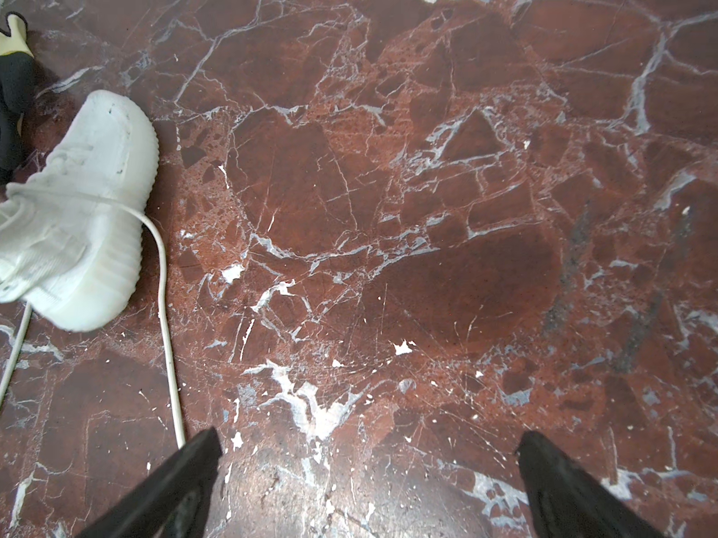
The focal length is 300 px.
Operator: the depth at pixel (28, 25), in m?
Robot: 0.450
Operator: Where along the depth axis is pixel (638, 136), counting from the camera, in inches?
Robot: 8.0
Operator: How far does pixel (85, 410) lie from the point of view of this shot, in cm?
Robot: 27.6
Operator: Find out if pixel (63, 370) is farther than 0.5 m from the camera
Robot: no
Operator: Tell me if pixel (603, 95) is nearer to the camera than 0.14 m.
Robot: no
